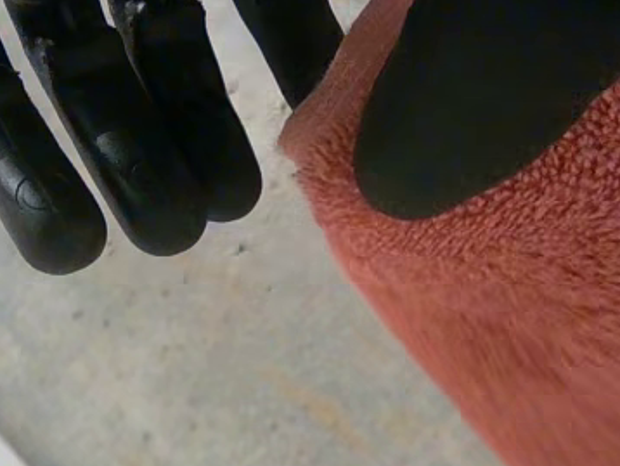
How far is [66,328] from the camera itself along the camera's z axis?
635 mm

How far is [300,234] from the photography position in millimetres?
599

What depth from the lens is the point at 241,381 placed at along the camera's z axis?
1.921ft

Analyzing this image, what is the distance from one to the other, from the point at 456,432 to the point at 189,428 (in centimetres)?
22.5

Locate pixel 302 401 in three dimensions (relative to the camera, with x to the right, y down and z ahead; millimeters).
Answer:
(-7, 141, 568)

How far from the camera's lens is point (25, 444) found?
2.027ft

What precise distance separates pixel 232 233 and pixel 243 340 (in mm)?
97

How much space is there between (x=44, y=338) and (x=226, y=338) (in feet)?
0.619

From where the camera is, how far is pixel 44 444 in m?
0.612

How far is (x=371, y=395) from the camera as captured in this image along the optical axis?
1.828 feet

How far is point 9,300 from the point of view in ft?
2.157

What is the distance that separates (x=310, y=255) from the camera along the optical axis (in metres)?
0.593

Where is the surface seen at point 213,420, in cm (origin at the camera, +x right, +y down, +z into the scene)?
(-8.4, 16.4, 58.3)

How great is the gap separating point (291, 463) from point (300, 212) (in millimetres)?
214

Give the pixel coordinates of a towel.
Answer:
[601, 361]
